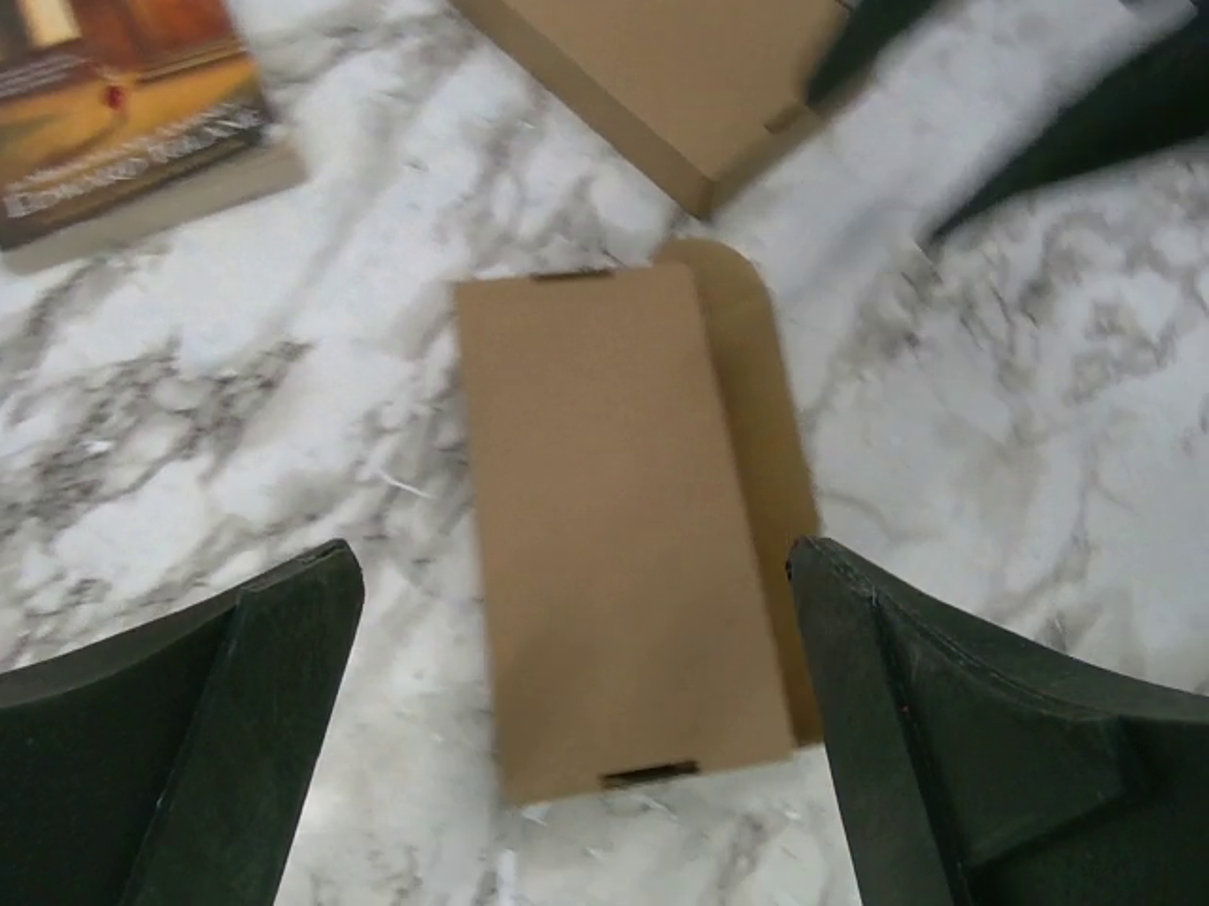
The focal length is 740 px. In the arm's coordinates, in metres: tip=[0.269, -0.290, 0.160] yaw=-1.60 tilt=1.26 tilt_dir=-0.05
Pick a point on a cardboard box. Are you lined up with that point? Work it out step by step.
Cardboard box: at (639, 671)
Where the gripper would land, going straight down: (565, 629)
Error right in the picture ~ 0.023 m
Error up in the picture ~ -0.012 m
Picture right, in the arm's axes = (cos(yaw), sin(yaw)) = (cos(-1.60), sin(-1.60)) = (-0.029, -1.000)
Picture up, in the arm's axes = (-sin(yaw), cos(yaw)) = (1.000, -0.029)
Move = error right * picture right + error up * picture up = 0.023 * (-0.029, -1.000) + (-0.012) * (1.000, -0.029) = (-0.013, -0.023) m
Goal = tip + move = (0.269, -0.290) + (-0.013, -0.023) = (0.256, -0.313) m
Distance to move = sqrt((-0.013)**2 + (-0.023)**2) = 0.026 m
Lined up (within 0.02 m)? 0.026 >= 0.02, so no
